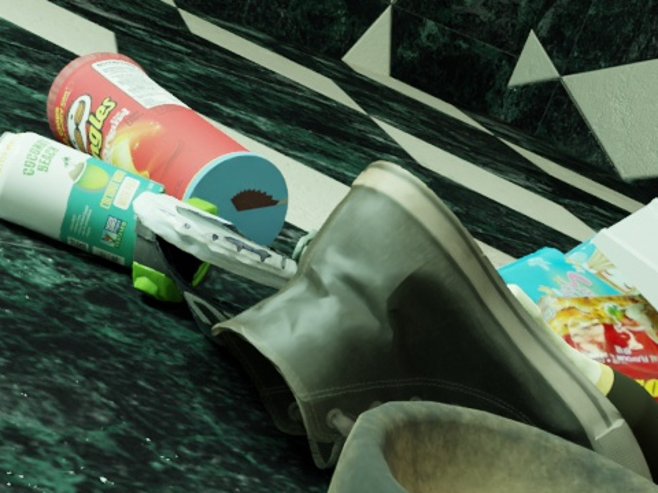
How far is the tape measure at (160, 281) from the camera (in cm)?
73.5
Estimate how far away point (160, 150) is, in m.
0.868
